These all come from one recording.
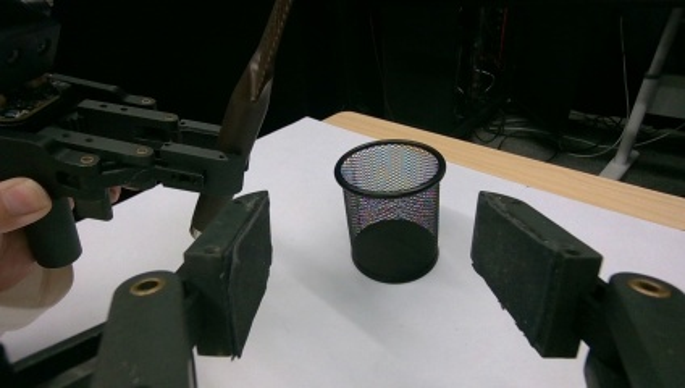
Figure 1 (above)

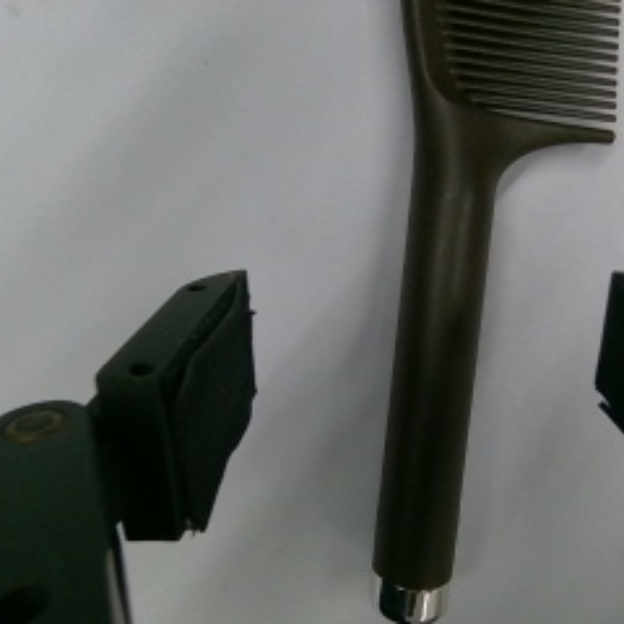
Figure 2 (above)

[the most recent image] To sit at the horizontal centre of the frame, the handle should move left.
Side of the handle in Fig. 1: left.
